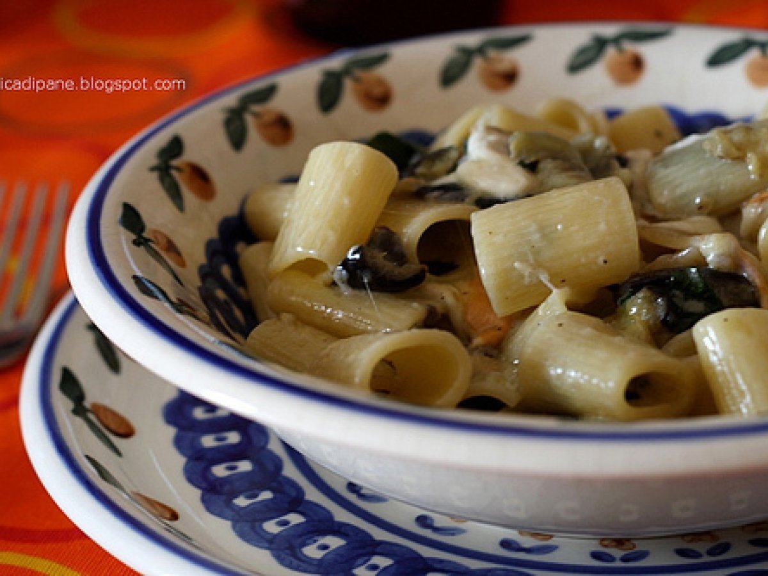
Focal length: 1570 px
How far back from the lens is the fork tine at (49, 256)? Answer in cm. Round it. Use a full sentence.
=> In this image, the depth of the fork tine at (49, 256) is roughly 46 cm.
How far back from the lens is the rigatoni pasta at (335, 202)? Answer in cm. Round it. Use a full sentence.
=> In this image, the depth of the rigatoni pasta at (335, 202) is roughly 37 cm.
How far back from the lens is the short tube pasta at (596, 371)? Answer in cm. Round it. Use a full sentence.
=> In this image, the depth of the short tube pasta at (596, 371) is roughly 32 cm.
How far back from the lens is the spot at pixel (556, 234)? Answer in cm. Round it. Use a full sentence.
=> In this image, the depth of the spot at pixel (556, 234) is roughly 35 cm.
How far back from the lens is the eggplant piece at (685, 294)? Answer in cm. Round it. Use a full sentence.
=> In this image, the depth of the eggplant piece at (685, 294) is roughly 34 cm.
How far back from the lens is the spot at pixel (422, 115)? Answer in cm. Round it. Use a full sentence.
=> In this image, the depth of the spot at pixel (422, 115) is roughly 46 cm.
